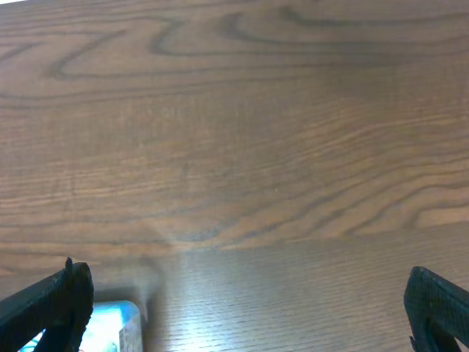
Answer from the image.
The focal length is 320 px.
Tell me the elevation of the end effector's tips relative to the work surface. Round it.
Approx. 11 inches
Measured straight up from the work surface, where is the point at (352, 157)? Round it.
Approx. 0 inches
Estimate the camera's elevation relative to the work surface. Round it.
Approx. 14 inches
